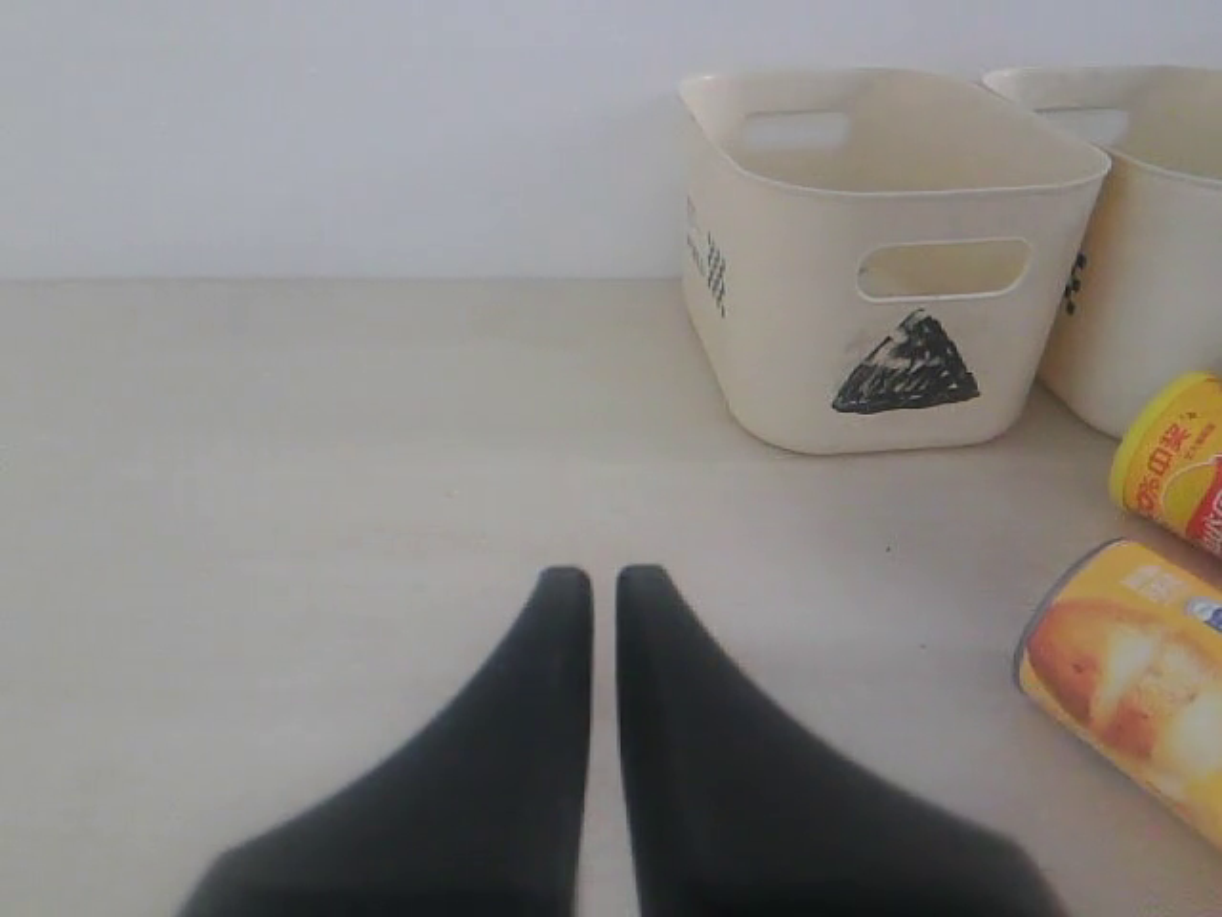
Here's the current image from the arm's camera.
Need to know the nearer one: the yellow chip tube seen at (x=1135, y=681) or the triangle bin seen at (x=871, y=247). the yellow chip tube
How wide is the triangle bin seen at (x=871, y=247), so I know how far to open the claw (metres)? 0.224 metres
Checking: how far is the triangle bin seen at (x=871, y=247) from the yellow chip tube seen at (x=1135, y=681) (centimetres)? 19.5 centimetres
